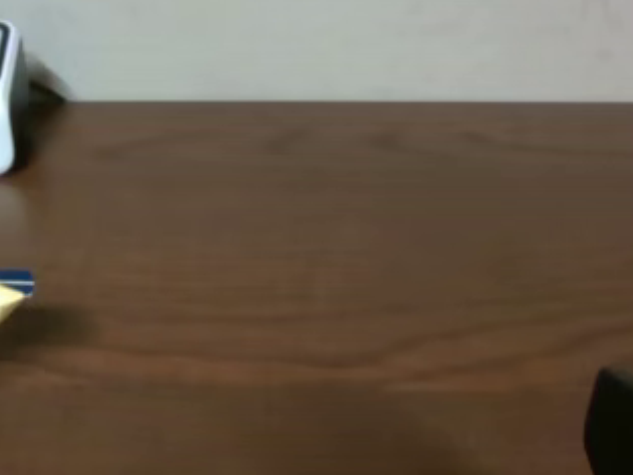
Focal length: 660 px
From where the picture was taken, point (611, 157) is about 53 cm away.
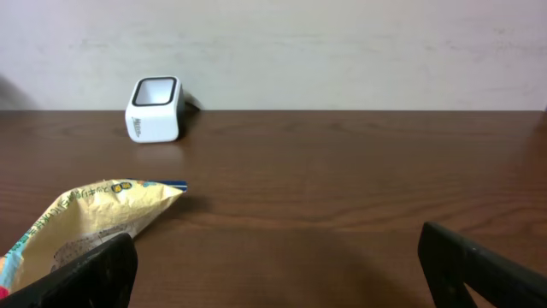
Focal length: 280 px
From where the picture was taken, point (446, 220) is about 32 cm away.
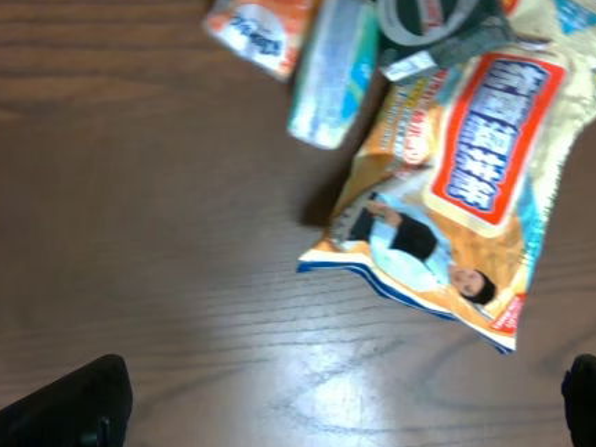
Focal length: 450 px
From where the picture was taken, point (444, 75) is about 23 cm away.
